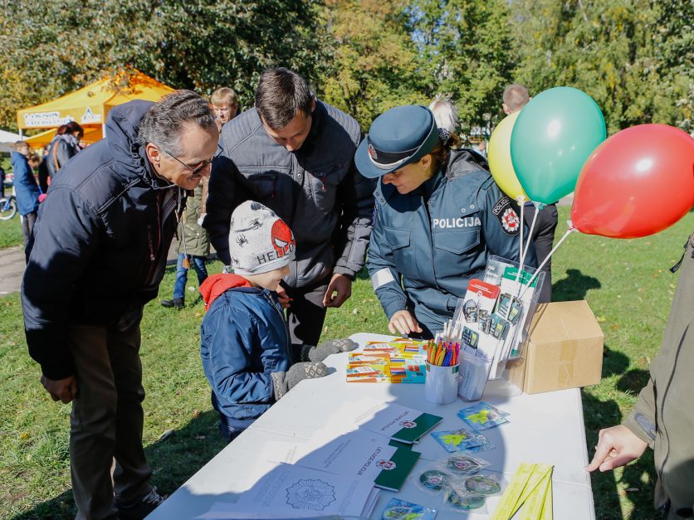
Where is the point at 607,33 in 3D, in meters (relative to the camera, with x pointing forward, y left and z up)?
(15.50, -7.84, 6.82)

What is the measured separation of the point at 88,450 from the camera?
7.46 feet

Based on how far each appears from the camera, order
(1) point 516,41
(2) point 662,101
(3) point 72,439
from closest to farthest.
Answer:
(3) point 72,439
(2) point 662,101
(1) point 516,41

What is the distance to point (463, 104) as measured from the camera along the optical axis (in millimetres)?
22639

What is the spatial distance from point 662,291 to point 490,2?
20296 mm

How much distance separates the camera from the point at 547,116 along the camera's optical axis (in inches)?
82.6

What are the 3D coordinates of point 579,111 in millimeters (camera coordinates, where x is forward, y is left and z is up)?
(2079, -939, 599)

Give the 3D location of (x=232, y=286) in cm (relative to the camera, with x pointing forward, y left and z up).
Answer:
(217, 47, -11)

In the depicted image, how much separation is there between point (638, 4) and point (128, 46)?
13521 mm

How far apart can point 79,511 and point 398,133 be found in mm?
2162

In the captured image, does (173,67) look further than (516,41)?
No

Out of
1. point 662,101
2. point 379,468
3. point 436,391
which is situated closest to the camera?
point 379,468

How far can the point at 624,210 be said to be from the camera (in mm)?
1751

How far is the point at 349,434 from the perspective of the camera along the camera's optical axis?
1.67 meters

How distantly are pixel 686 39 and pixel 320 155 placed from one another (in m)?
12.9

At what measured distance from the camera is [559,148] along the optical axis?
2.08 metres

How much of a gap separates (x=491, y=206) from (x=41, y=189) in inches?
341

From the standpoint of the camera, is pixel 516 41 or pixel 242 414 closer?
pixel 242 414

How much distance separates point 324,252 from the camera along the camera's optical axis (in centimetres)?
312

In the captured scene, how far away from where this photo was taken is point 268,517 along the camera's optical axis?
4.32 feet

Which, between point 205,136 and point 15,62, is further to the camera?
point 15,62

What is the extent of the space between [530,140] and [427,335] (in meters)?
1.07

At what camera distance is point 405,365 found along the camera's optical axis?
2.16 meters
